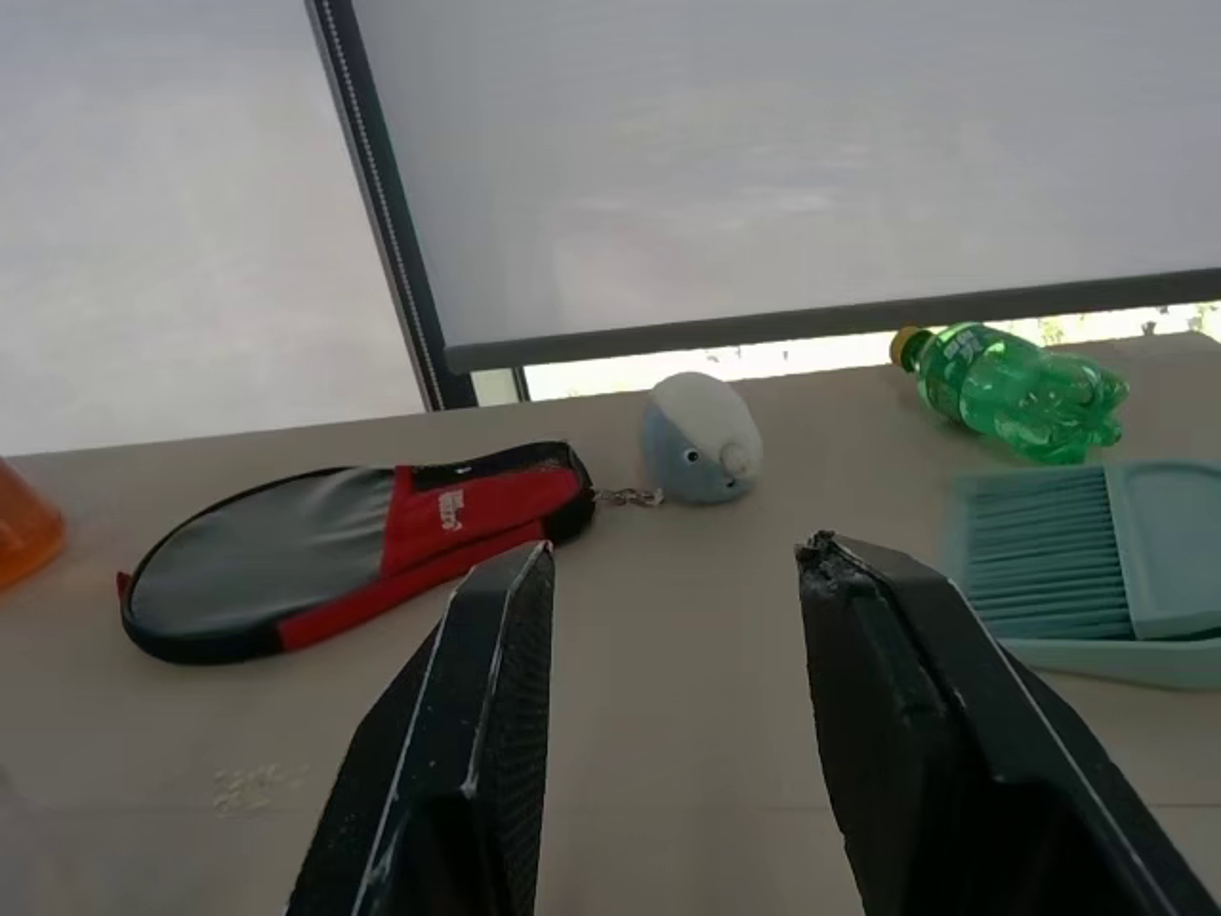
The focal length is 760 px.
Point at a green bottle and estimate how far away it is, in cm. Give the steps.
Position in the image: (1044, 401)
Endpoints: (892, 356), (1121, 428)
Span in the image = √((1121 − 892)² + (428 − 356)²) = 240 px
True span ≈ 14.1 cm
Depth = focal length × true span / span in the image = 760 × 14.1 / 240 = 44.6 cm
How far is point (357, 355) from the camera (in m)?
0.847
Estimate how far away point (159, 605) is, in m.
0.406
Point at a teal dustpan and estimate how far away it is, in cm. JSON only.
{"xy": [1088, 567], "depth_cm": 31.7}
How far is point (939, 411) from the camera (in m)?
0.472
